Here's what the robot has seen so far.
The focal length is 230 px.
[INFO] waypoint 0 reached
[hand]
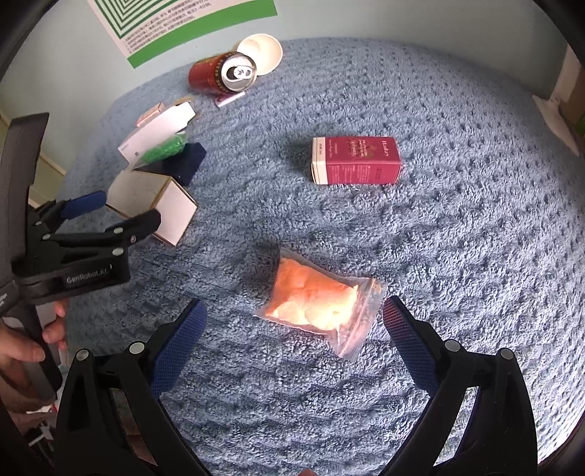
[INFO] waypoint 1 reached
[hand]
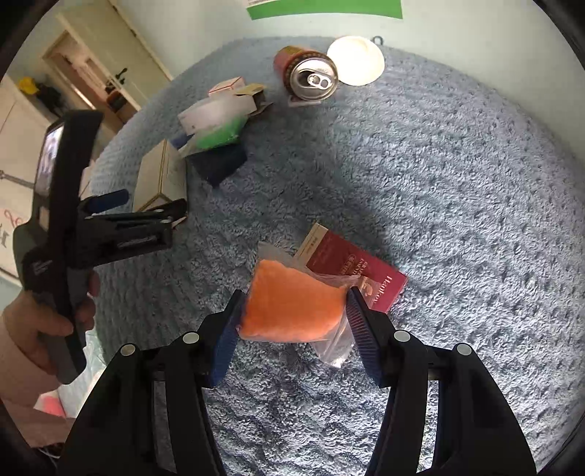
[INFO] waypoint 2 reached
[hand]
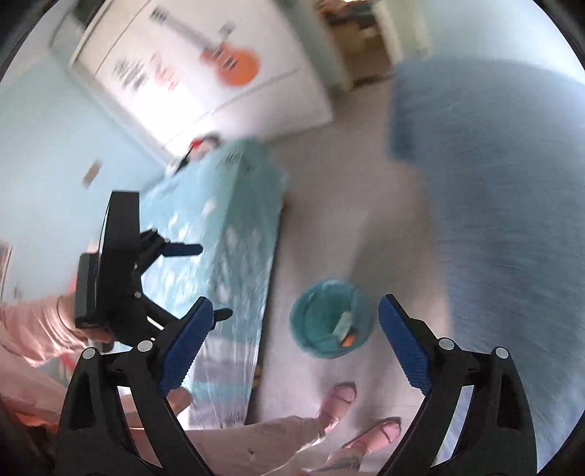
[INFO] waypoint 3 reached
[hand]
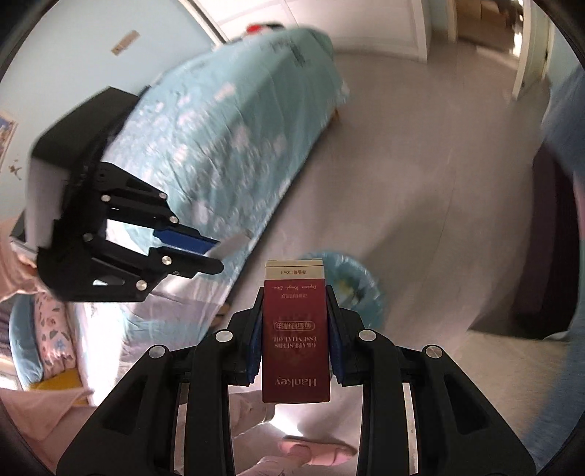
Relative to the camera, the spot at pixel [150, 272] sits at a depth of 11.2 cm.
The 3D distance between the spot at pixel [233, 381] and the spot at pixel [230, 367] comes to 0.6 cm.
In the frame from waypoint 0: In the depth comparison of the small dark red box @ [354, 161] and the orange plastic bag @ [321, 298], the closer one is the orange plastic bag.
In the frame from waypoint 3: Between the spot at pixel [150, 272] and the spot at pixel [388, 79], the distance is 125.6 cm.
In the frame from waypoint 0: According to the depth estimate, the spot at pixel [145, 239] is 20.3 cm from the camera.
